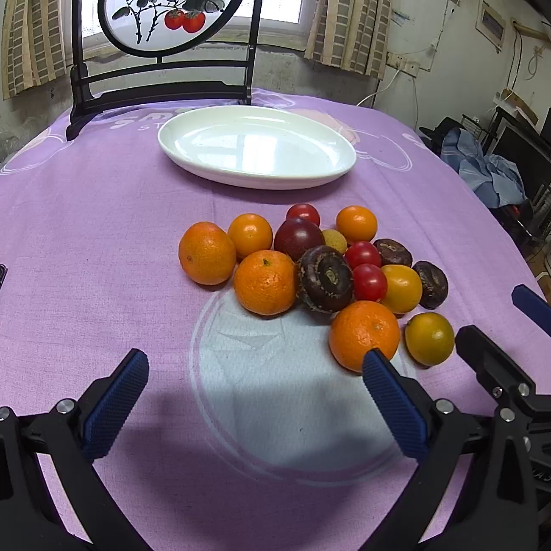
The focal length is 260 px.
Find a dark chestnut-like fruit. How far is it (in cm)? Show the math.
Location: (323, 272)
Opposite edges: (320, 245), (327, 312)
Apparent size = √((327 − 320)² + (312 − 245)²) = 67 px
True size ≈ 4.2 cm
Distance = focal length × true size ÷ apparent size = 260 × 4.2 ÷ 67 = 16.3 cm
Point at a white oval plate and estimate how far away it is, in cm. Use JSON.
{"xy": [245, 146], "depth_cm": 32.1}
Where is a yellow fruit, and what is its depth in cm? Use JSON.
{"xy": [429, 333], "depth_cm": 14.9}
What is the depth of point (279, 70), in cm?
83.1
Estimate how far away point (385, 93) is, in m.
0.88
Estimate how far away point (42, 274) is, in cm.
17.0
